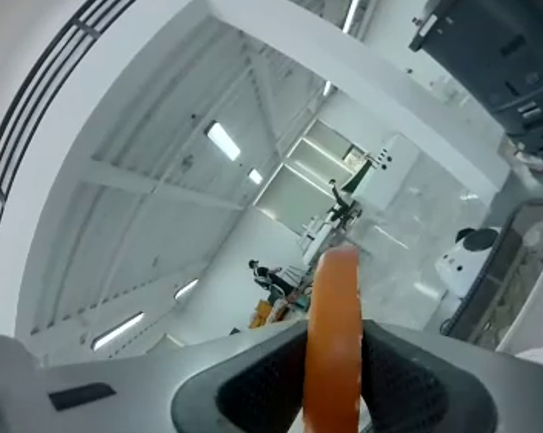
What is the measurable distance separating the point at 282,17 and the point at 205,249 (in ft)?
17.028

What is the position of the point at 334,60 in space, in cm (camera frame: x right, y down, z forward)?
(30.7, -86.5, 110.3)

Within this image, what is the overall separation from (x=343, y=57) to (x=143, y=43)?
1190 mm

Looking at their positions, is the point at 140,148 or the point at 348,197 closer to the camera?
the point at 140,148

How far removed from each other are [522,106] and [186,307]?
7.243 metres

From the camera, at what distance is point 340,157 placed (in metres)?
5.800

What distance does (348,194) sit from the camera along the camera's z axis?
18.407 feet

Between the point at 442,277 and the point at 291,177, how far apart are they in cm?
526.1

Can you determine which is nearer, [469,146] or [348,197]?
[469,146]

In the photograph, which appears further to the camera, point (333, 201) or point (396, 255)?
point (333, 201)

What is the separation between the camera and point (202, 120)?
261.2 cm

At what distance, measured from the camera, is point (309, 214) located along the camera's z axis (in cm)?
600.1

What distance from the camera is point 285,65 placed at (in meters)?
3.313

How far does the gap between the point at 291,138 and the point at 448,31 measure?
5384 millimetres

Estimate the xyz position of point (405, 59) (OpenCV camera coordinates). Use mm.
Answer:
(2698, -3466, 3856)

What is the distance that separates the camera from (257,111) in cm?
369.7

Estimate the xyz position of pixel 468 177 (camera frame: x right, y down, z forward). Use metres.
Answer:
(1.205, -0.248, 1.102)

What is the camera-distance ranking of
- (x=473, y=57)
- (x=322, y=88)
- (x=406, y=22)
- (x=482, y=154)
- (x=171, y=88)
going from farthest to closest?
(x=322, y=88) → (x=406, y=22) → (x=171, y=88) → (x=482, y=154) → (x=473, y=57)

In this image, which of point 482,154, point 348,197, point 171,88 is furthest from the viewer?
point 348,197

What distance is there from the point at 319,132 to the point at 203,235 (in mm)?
3797

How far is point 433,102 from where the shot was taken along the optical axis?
1020mm

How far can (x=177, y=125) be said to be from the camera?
233.9cm

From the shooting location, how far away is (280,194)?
19.931 feet
